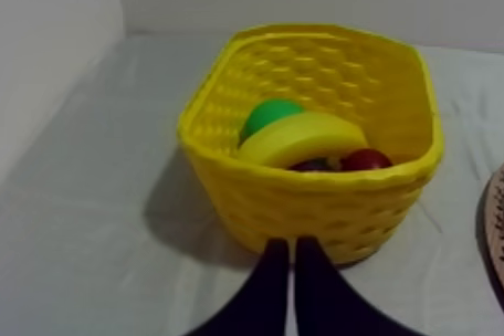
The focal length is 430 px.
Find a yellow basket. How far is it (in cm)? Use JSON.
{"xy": [353, 74], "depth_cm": 43.1}
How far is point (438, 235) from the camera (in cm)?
33.5
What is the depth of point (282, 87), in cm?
44.4
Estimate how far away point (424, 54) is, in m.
0.60
